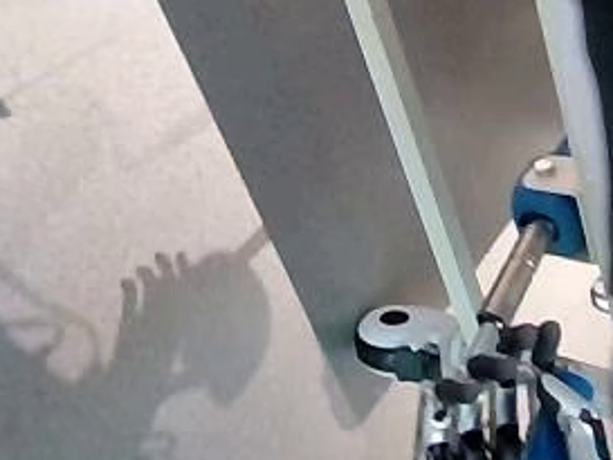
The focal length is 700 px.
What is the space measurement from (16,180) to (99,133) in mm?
82

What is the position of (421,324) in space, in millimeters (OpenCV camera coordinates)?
(133, 109, 822)

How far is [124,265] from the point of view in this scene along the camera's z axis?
0.692 metres

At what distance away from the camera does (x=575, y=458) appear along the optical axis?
1.030 ft

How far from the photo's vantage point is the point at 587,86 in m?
0.336

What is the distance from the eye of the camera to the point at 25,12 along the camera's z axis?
1.937ft

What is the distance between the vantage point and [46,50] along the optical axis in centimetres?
60.7

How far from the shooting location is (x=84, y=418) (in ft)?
2.287

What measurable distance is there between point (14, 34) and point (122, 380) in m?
0.341

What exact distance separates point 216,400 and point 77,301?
0.700ft

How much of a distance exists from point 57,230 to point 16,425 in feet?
0.582

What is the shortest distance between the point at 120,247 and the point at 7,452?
201 millimetres

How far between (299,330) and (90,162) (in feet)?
1.144

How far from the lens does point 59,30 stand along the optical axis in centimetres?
61.0

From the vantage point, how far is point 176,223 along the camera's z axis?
2.368 ft

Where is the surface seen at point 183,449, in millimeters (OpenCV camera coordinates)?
(-133, 235, 786)

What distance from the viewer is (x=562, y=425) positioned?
1.047ft

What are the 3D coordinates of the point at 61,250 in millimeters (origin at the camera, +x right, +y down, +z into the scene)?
(-221, 16, 651)
